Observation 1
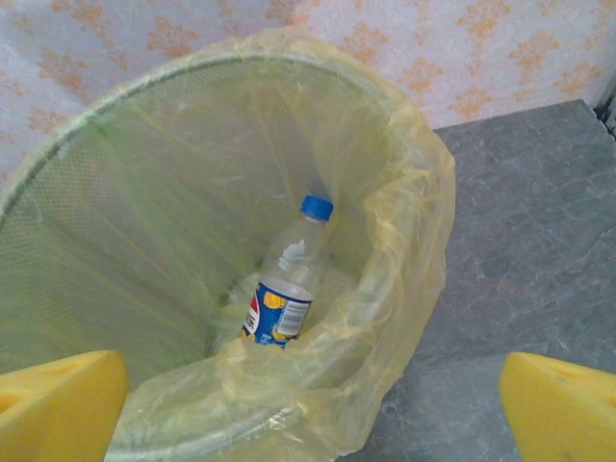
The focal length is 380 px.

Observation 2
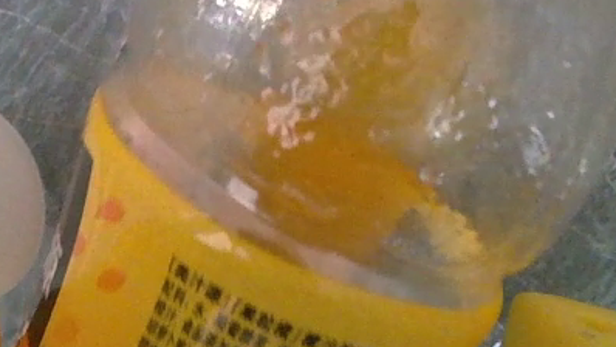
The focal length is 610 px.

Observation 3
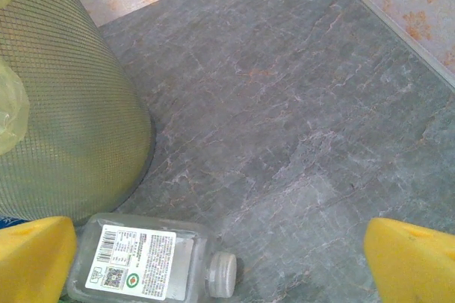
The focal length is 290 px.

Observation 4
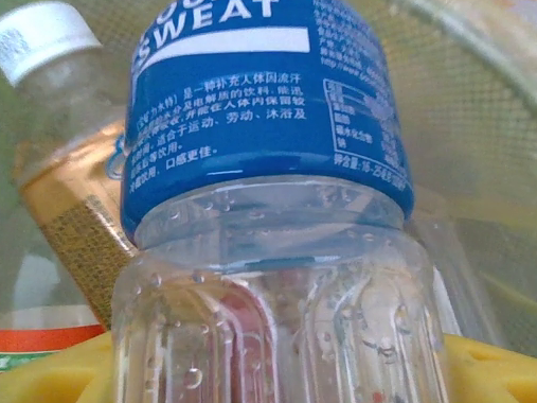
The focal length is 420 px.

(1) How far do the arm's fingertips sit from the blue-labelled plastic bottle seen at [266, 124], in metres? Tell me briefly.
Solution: Around 0.054 m to the blue-labelled plastic bottle seen at [266, 124].
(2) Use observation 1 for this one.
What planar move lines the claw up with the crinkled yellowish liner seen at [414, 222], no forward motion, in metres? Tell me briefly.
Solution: Move 0.043 m right and 0.004 m up.
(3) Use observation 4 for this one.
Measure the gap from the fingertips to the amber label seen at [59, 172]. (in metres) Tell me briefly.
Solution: Looks like 0.085 m.
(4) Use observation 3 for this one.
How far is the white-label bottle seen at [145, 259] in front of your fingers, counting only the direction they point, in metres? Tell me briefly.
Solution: Approximately 0.128 m.
